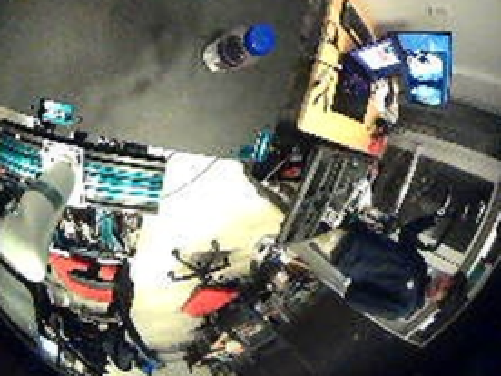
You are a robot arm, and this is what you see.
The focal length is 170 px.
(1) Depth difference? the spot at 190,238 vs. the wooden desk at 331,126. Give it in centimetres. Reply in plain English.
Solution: Around 119.8 cm deeper.
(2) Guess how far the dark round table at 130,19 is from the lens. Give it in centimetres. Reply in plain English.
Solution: Its depth is about 16.9 cm.
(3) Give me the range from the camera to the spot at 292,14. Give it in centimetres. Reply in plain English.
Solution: 30.6 cm, roughly.
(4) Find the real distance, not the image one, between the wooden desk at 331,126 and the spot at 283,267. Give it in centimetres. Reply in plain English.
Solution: 280.0 cm
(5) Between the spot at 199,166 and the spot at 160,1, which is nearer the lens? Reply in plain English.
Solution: The spot at 160,1, I think.
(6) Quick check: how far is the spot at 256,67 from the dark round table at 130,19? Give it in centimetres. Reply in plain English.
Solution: Straight line: 32.4 cm.
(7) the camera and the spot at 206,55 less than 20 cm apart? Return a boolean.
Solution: false
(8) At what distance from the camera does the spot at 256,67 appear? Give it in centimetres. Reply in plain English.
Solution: Somewhere near 35.5 cm.
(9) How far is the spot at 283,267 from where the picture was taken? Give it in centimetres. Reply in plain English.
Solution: Maybe 290.9 cm.
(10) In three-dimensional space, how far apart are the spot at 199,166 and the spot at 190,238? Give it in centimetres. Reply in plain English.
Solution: About 85.4 cm.
